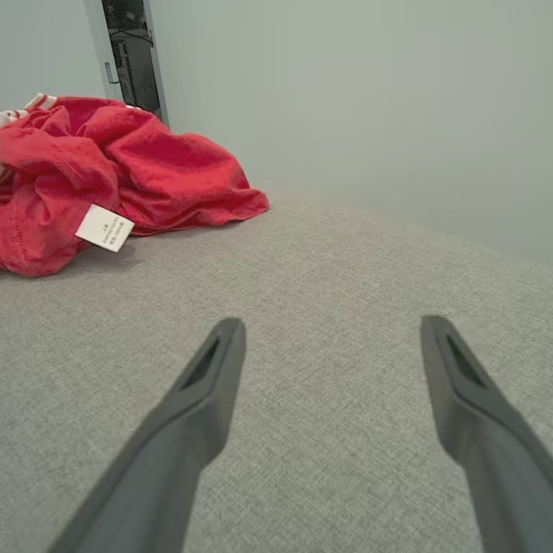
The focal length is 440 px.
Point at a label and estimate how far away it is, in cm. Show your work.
Position in the image: (106, 227)
Endpoints: (84, 219), (125, 237)
Size in the image = sqrt((125 - 84)**2 + (237 - 219)**2) = 45 px
Real size ~ 3.3 cm
Distance = focal length * real size / size in the image = 440 * 3.3 / 45 = 32.3 cm
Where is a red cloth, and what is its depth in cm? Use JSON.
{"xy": [90, 153], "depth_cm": 31.6}
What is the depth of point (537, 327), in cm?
26.2
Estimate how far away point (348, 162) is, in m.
0.806
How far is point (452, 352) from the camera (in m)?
0.095
